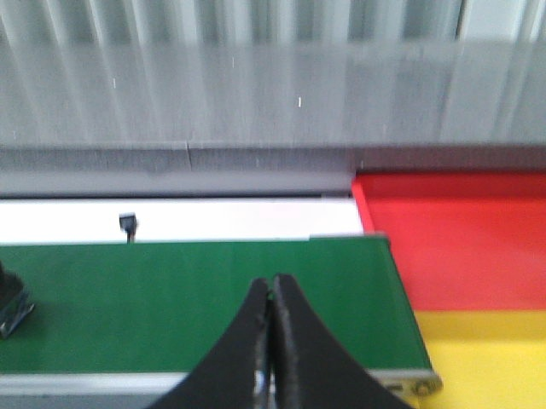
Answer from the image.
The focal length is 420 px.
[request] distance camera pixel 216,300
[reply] Maybe 348 millimetres.
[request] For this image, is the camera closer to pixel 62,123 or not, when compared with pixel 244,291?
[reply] No
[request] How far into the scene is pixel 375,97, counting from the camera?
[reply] Estimated at 667 millimetres.
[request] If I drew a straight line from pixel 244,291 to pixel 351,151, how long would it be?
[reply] That's roughly 261 millimetres.
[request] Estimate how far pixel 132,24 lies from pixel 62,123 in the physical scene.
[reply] That's roughly 467 millimetres.
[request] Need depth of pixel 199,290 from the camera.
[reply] Depth: 358 millimetres.
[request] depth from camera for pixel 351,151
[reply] I'd say 538 millimetres.
